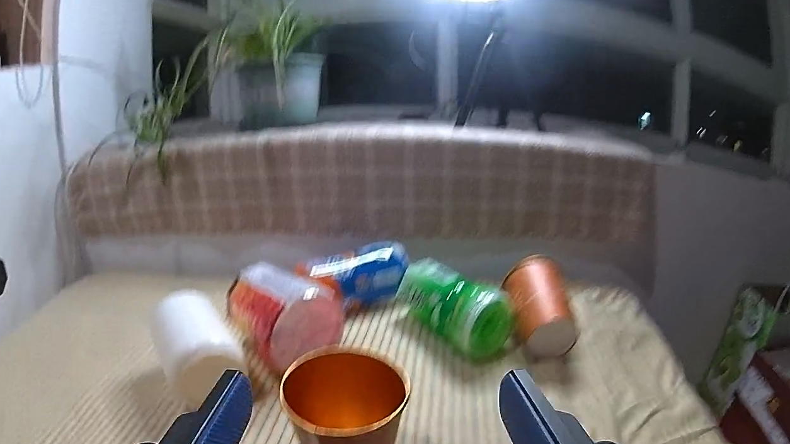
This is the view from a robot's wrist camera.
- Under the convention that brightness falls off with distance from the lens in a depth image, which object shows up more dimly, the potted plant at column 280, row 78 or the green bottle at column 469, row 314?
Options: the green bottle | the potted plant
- the potted plant
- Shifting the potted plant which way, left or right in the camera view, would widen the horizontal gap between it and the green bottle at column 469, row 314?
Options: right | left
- left
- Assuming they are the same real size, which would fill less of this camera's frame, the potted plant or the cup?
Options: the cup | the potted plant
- the potted plant
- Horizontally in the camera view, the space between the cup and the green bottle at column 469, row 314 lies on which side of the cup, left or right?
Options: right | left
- right
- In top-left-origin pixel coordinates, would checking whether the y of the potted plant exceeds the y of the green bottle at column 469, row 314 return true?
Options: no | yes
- no
